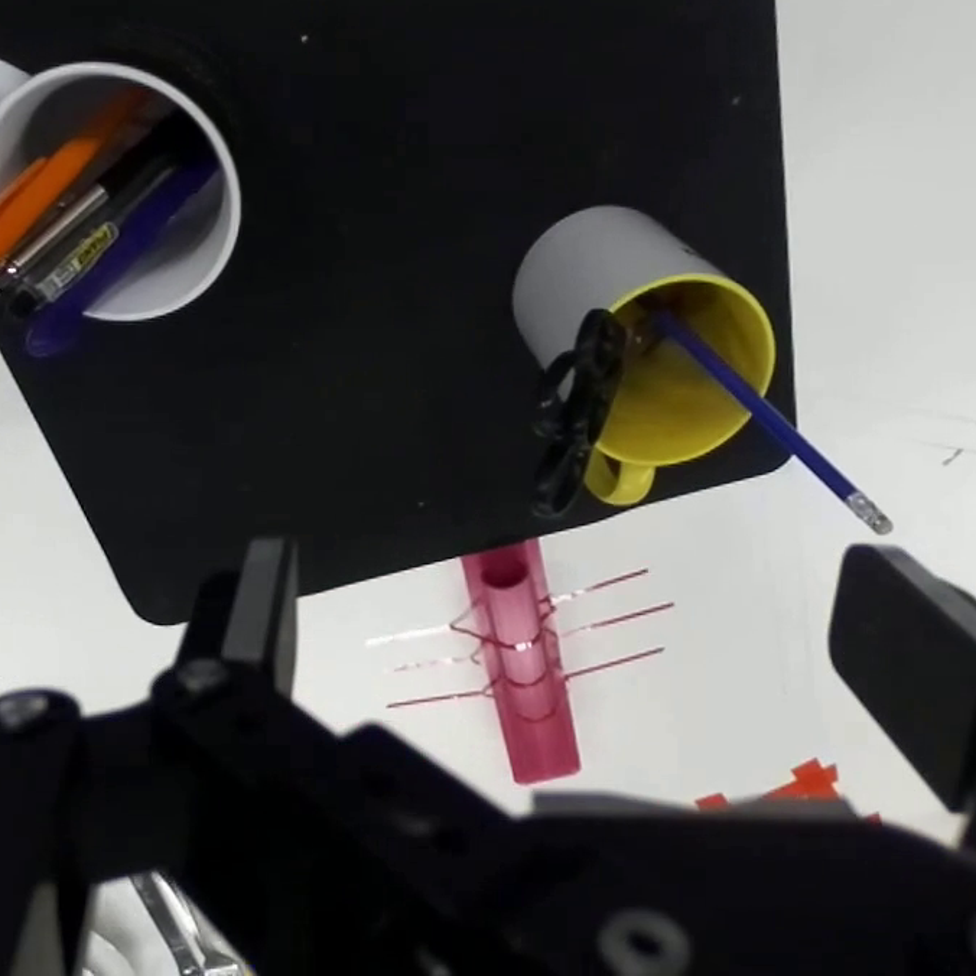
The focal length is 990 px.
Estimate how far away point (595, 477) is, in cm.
45.8
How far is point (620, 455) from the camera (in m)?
0.401
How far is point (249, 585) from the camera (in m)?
0.140
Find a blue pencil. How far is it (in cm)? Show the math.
Pixel: (667, 324)
Edges: (654, 311), (889, 530)
Apparent size = √((889 − 654)² + (530 − 311)²) = 321 px
Physical size ≈ 12.5 cm
Distance from the camera = focal length × physical size / apparent size = 990 × 12.5 / 321 = 38.6 cm
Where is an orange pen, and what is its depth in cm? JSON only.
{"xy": [39, 186], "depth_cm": 34.3}
